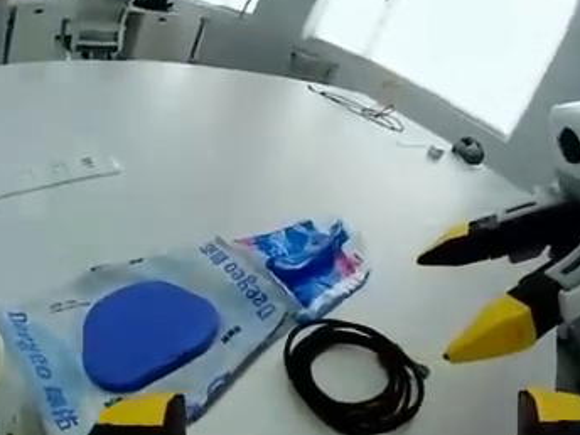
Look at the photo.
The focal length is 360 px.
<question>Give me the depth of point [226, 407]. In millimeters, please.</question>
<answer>approx. 213 mm</answer>
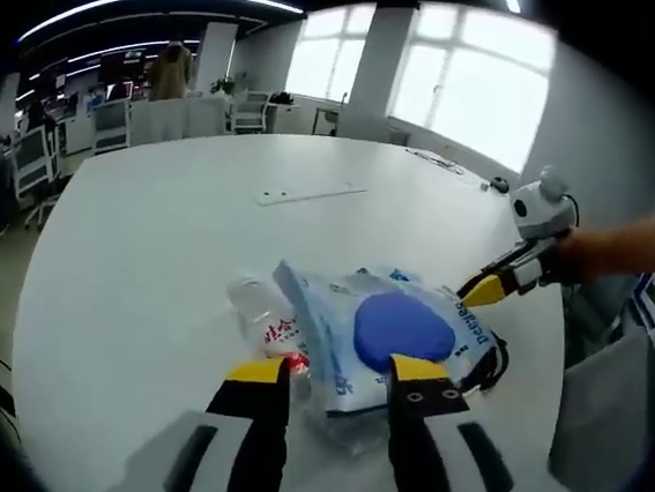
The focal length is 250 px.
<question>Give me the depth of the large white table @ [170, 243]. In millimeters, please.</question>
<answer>approx. 281 mm</answer>
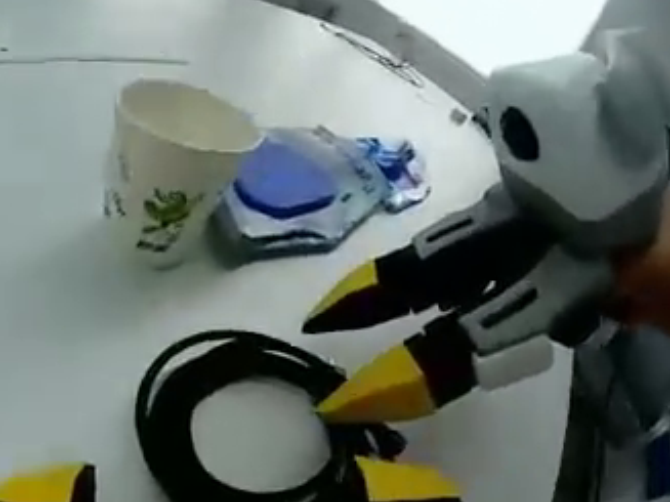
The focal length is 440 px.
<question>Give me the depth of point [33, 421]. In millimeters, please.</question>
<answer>approx. 122 mm</answer>
